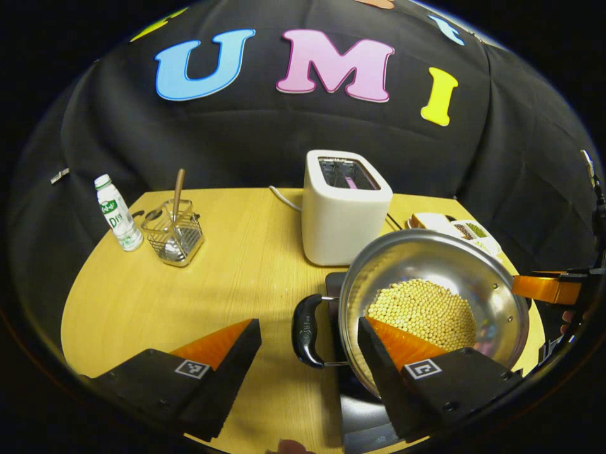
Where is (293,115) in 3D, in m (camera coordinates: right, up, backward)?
(-0.035, 0.393, -0.548)

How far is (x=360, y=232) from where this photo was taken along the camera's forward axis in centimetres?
30.6

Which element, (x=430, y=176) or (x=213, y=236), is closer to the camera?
(x=213, y=236)

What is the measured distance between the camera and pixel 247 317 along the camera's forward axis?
0.915ft

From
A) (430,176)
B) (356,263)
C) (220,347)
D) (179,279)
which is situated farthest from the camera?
(430,176)

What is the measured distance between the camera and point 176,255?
12.90 inches

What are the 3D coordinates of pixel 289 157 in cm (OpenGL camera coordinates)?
(-4.8, 26.5, -64.9)

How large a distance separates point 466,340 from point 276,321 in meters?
0.284

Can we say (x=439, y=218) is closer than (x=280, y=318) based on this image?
No

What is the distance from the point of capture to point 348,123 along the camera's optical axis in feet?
1.878

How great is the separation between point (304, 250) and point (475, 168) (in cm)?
92.7

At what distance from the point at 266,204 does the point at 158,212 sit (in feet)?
0.943

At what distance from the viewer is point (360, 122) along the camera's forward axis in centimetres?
56.9

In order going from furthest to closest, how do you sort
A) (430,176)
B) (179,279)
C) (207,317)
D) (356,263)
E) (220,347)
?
(430,176) → (179,279) → (207,317) → (356,263) → (220,347)

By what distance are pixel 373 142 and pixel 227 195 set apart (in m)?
0.517

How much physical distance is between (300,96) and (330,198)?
473mm

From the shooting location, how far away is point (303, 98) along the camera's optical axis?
0.508 metres

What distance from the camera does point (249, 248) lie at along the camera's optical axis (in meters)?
0.405

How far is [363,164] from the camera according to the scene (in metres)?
0.367

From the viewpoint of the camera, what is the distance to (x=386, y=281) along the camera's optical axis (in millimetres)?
249

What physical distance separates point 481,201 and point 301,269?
3.017ft

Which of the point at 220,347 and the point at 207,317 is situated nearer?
the point at 220,347

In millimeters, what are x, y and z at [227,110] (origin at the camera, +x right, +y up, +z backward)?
(-240, 411, -506)
